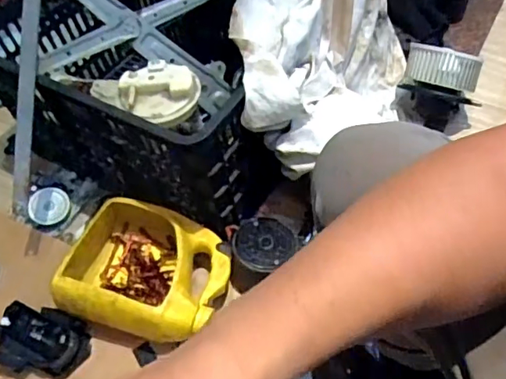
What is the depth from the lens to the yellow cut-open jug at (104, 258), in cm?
77.3
